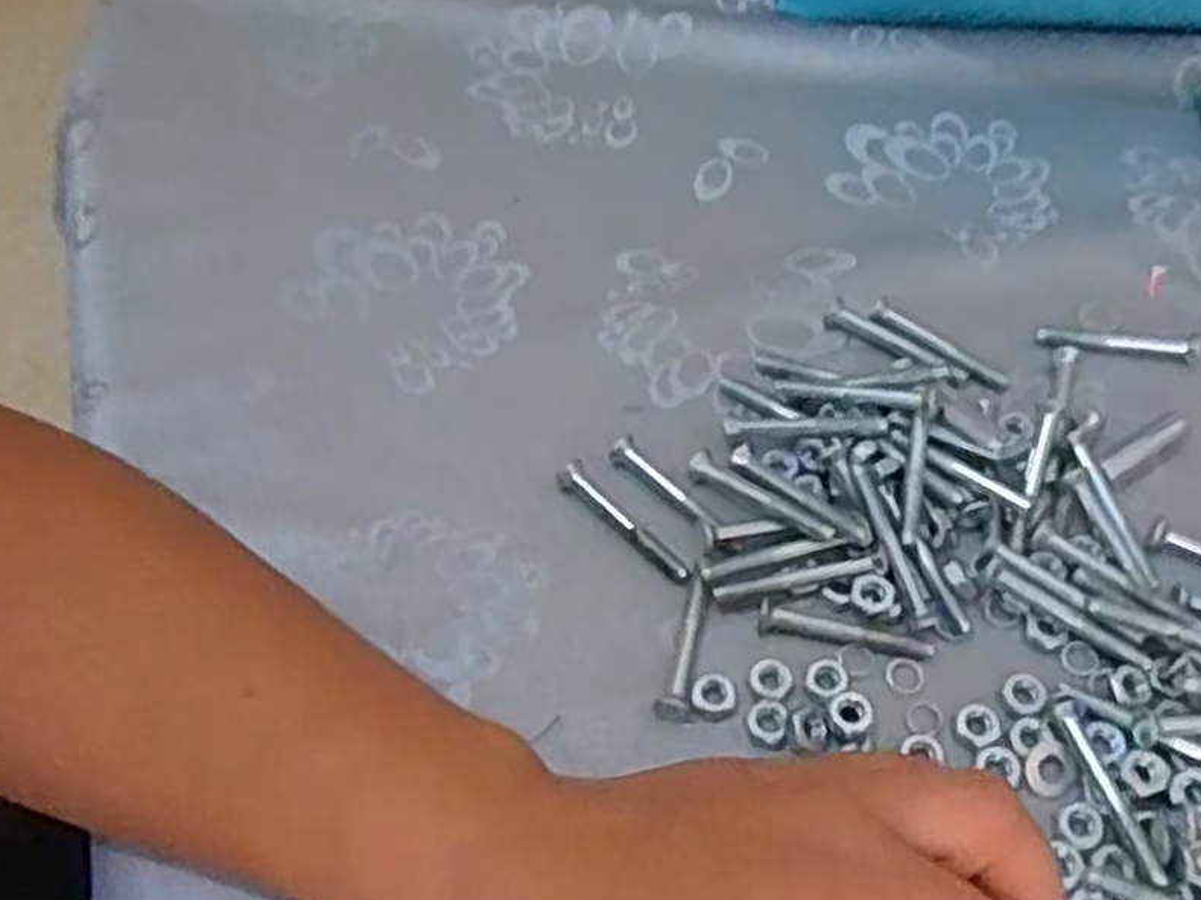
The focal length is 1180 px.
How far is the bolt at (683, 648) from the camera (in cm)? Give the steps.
Edges: (696, 574), (671, 721)
Actual span ≈ 4.6 cm
Span in the image = √((696 − 671)² + (721 − 574)²) = 149 px
Depth = focal length × actual span / span in the image = 1180 × 4.6 / 149 = 36.4 cm
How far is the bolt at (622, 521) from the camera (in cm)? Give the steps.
Edges: (561, 470), (690, 581)
Actual span ≈ 5.6 cm
Span in the image = √((690 − 561)² + (581 − 470)²) = 170 px
Depth = focal length × actual span / span in the image = 1180 × 5.6 / 170 = 38.9 cm
